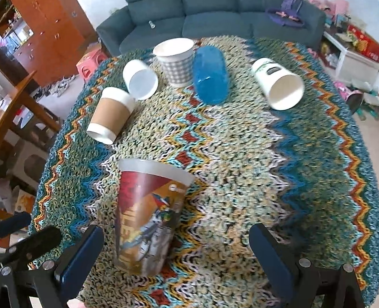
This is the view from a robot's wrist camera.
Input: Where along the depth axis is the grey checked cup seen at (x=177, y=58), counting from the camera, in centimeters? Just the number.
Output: 27.0
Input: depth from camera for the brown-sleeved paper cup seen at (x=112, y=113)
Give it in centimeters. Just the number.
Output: 26.4
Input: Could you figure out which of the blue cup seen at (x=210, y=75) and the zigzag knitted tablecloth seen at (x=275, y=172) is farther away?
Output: blue cup
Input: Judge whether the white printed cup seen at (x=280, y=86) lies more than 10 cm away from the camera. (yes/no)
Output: Yes
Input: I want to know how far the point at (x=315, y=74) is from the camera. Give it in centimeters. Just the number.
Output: 31.3
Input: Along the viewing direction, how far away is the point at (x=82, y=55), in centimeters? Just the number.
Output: 178.1
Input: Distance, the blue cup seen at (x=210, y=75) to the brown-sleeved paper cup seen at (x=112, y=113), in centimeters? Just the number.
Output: 16.3
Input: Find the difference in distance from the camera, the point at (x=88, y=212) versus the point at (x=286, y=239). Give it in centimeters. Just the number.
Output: 6.1
